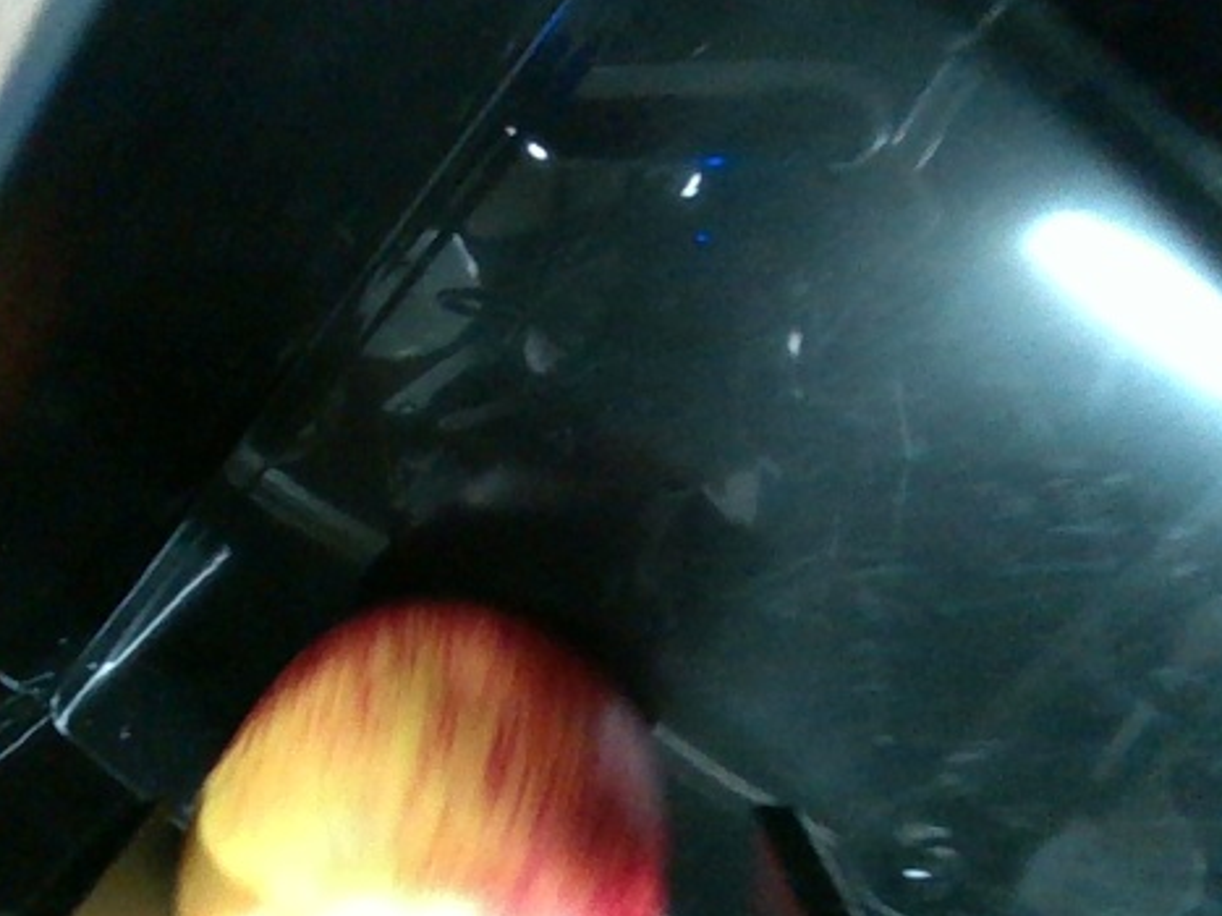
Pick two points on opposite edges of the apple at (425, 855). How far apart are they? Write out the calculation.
Physical size: about 6.9 cm
Edge pixels: (187, 855), (665, 855)
Apparent size = 665 - 187 = 478 px
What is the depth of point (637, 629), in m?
0.184
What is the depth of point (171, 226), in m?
0.101
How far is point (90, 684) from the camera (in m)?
0.208
